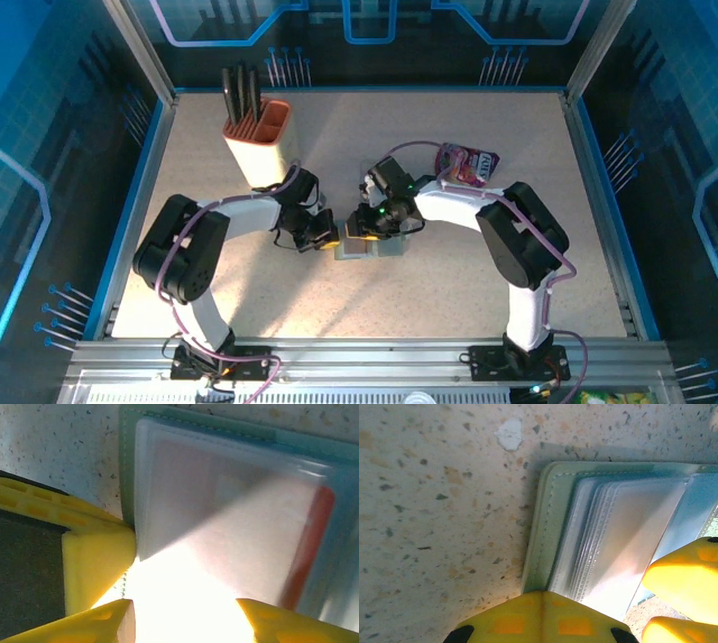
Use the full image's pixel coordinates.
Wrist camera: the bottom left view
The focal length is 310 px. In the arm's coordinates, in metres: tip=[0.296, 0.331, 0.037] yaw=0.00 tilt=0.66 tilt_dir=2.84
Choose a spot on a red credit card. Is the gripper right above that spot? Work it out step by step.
Red credit card: at (311, 535)
Going straight down, the gripper lands at: (217, 585)
Error right in the image ≈ 0.029 m
Error up in the image ≈ 0.025 m
Image right, in the arm's axes = (cos(yaw), sin(yaw)) = (cos(0.00), sin(0.00)) = (1.000, 0.000)
Image up, in the arm's axes = (-sin(yaw), cos(yaw)) = (0.000, 1.000)
Move = error right * image right + error up * image up = 0.029 * (1.000, 0.000) + 0.025 * (0.000, 1.000) = (0.029, 0.025) m
New position = tip + move = (0.296, 0.331) + (0.029, 0.025) = (0.325, 0.356) m
Length of the move = sqrt(0.029^2 + 0.025^2) = 0.038 m
Lined up (within 0.02 m)? 0.038 >= 0.02, so no
